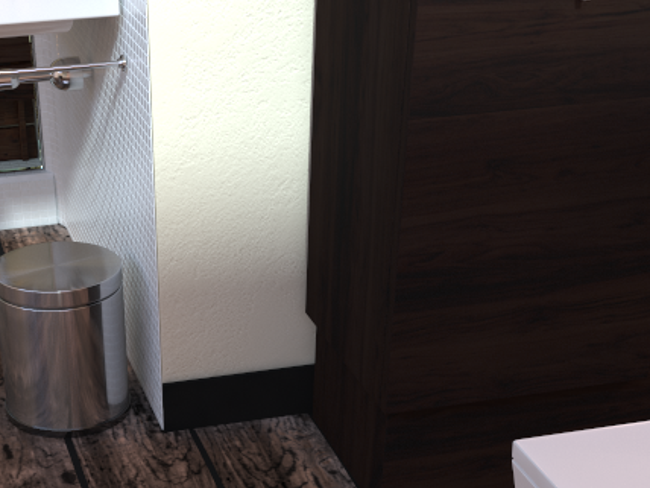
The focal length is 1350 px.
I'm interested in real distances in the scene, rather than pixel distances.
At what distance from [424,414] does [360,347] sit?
0.44ft

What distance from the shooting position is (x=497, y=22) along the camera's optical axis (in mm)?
1714

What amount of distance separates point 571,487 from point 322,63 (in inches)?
46.7

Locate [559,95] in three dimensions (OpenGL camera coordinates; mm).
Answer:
(292, 183, -1786)

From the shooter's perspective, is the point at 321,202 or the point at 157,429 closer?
the point at 321,202

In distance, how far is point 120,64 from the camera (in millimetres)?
2122

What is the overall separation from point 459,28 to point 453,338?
0.44 metres

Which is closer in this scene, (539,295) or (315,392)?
(539,295)

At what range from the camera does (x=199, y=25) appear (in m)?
1.98

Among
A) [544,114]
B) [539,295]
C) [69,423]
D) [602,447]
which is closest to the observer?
[602,447]

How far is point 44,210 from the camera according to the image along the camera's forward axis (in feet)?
10.2

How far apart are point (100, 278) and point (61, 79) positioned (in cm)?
45

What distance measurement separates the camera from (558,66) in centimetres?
177

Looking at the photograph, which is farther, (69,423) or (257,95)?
(69,423)

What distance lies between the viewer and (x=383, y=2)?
1770 mm

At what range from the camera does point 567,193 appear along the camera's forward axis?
1857mm

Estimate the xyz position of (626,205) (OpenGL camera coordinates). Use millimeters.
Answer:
(402, 47, -1896)

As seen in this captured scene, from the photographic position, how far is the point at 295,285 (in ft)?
7.29

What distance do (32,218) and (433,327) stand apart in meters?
1.48

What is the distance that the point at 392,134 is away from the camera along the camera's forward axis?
178 centimetres

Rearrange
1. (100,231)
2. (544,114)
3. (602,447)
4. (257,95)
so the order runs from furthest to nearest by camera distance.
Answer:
(100,231), (257,95), (544,114), (602,447)

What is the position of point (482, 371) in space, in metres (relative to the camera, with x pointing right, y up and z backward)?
(0.22, -0.18, -1.95)

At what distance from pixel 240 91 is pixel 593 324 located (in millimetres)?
614
